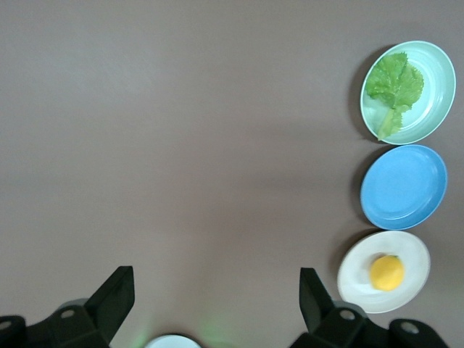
Thinking about their actual sizes, which is smaller, the yellow lemon or the blue plate at (403, 188)?
(a) the blue plate (b) the yellow lemon
=> b
If the blue plate at (403, 188) marks the destination, how far should the lettuce at (395, 83) travel left/right, up/down and forward/back as the camera sees it?
(a) left by 62 millimetres; down by 210 millimetres; forward by 78 millimetres (b) right by 62 millimetres; down by 210 millimetres; forward by 78 millimetres (c) left by 62 millimetres; up by 210 millimetres; forward by 78 millimetres (d) right by 62 millimetres; up by 210 millimetres; forward by 78 millimetres
=> b
Which direction on screen, down or up, brings the blue plate at (403, 188) to the yellow lemon?
(a) down (b) up
=> a
Tell me which way the yellow lemon should move sideways to be centred in the frame.
(a) left (b) right
=> a
